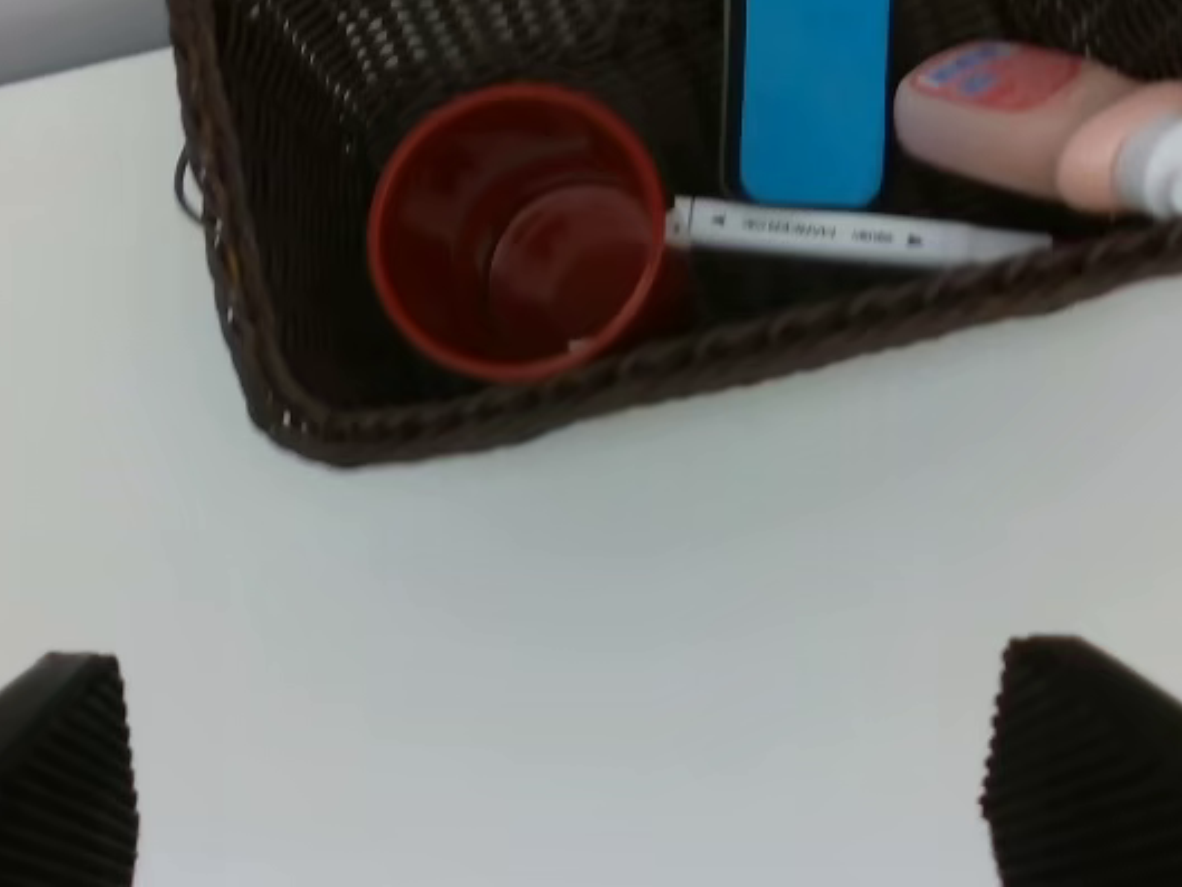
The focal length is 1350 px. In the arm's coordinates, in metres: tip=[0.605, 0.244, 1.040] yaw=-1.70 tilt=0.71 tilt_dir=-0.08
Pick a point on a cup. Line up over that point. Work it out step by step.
Cup: pixel (515, 226)
Going straight down, the gripper lands at: (572, 753)
Offset right in the picture ≈ -0.015 m
Offset up in the picture ≈ 0.165 m
Picture right, in the arm's axes = (cos(yaw), sin(yaw)) = (cos(-1.70), sin(-1.70)) = (-0.129, -0.992)
Picture up, in the arm's axes = (-sin(yaw), cos(yaw)) = (0.992, -0.129)
Move = offset right × picture right + offset up × picture up = -0.015 × (-0.129, -0.992) + 0.165 × (0.992, -0.129) = (0.166, -0.006) m
New position = tip + move = (0.605, 0.244) + (0.166, -0.006) = (0.771, 0.238) m
Distance to move = √(0.166² + (-0.006)²) = 0.166 m
Already lined up (within 0.02 m)? 0.166 ≥ 0.02, so no
